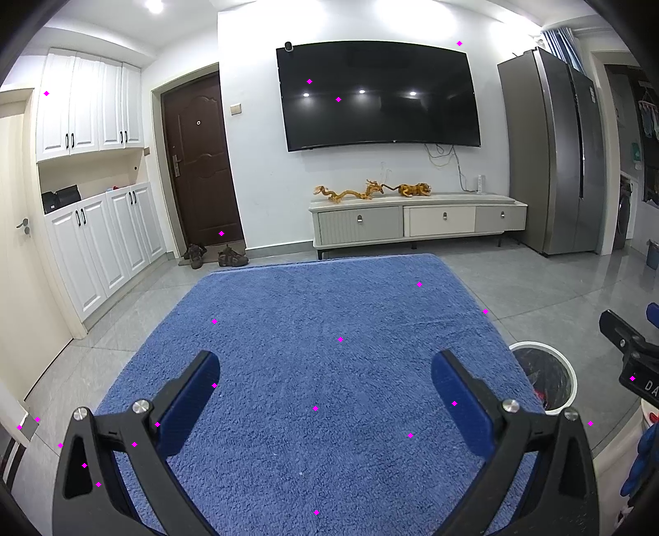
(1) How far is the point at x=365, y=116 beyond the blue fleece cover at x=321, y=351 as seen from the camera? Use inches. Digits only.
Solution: 47
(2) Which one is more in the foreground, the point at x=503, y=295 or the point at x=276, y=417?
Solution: point at x=276, y=417
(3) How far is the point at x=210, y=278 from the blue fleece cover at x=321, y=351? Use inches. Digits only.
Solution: 16
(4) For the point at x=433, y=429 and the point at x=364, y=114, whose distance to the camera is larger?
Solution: point at x=364, y=114
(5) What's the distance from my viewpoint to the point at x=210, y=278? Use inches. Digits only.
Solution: 23
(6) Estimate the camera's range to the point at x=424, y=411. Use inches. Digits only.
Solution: 9
